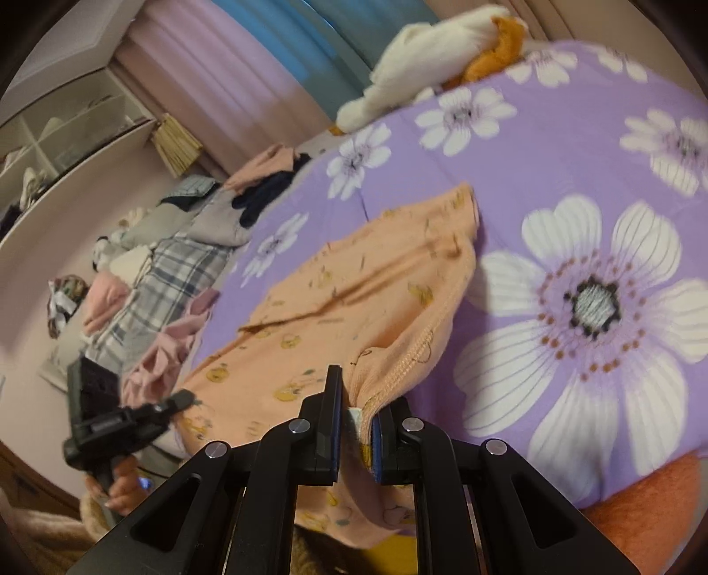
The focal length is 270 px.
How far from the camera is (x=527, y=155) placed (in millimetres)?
279

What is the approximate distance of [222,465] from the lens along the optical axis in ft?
0.199

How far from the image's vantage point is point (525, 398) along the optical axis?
0.457 ft

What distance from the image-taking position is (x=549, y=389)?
0.429 ft

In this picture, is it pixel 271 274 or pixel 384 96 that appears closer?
pixel 271 274

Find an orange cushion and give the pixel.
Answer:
(642, 509)

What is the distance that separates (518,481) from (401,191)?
1.484 ft

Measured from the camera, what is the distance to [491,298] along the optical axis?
0.662ft

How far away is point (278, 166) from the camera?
80.8cm

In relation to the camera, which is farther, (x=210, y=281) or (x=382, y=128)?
(x=210, y=281)

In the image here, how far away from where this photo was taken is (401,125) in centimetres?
55.1

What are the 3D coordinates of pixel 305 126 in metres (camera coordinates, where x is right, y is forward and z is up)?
(-0.271, 1.319, 1.020)

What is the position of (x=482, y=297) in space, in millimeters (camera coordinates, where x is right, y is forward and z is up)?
(107, 207, 5)

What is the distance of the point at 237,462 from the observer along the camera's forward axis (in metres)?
0.068

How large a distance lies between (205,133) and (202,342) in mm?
1487

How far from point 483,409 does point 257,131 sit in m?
1.755

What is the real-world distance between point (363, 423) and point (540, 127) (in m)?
0.488

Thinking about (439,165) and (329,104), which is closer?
(439,165)
